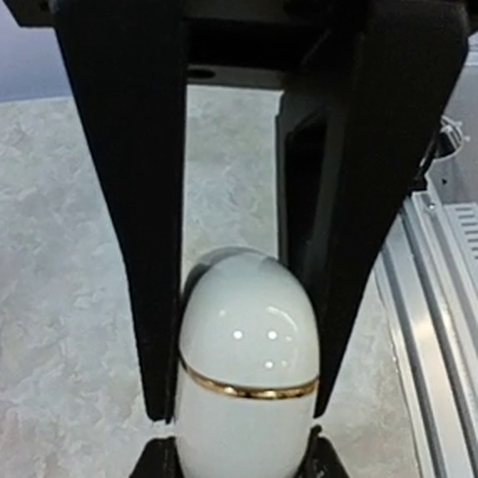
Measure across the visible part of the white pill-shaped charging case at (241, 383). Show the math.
Actual size ~ 2.2 cm
Opposite edges: (179, 379), (317, 388)
Size in the image = sqrt((317 - 179)**2 + (388 - 379)**2) = 138 px
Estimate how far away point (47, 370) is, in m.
0.445
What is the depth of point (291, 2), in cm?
9.0
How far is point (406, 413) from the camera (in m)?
0.399
